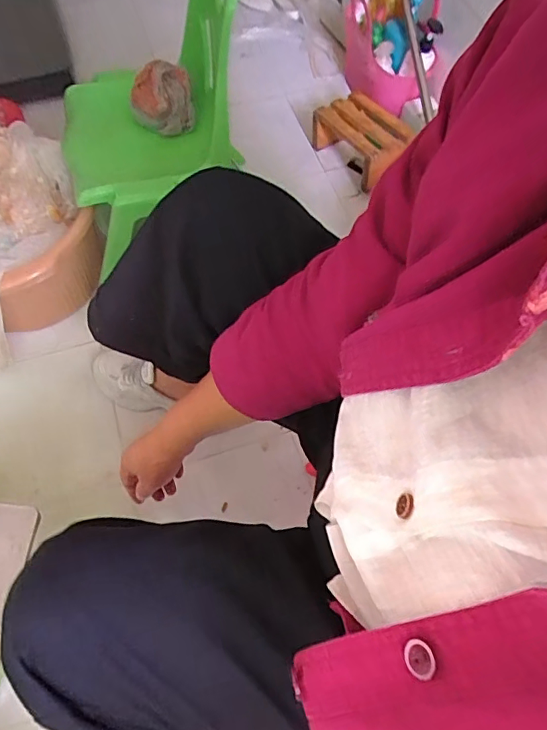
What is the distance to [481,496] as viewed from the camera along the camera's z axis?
207 mm

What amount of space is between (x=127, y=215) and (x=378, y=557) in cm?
72.6

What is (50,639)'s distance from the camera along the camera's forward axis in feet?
1.073

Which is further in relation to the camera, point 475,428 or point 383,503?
point 383,503

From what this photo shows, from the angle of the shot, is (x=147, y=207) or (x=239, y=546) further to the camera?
(x=147, y=207)

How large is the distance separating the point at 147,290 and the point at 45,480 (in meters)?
0.430

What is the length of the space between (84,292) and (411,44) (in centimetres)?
91.4

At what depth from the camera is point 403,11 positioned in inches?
44.61

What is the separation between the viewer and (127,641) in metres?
0.333

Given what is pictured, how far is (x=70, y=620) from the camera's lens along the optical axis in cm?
33.3

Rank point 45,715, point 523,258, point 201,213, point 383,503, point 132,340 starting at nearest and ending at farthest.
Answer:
point 523,258, point 383,503, point 45,715, point 201,213, point 132,340

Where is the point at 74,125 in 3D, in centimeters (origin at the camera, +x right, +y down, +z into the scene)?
(-38.6, -46.2, 96.6)

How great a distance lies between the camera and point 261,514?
841mm

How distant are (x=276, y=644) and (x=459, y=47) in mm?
1288

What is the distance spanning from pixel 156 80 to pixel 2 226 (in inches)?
14.06

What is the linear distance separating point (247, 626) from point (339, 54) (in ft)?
5.001

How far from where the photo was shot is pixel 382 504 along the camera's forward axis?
260 millimetres

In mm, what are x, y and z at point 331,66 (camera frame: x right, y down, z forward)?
(155, -789, 1336)

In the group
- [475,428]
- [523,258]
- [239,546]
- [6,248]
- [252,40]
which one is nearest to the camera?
[523,258]

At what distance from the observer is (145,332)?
694mm

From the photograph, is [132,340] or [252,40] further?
[252,40]

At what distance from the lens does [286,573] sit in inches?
15.61

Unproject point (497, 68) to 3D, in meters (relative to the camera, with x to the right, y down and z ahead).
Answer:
(0.089, -0.117, 0.201)
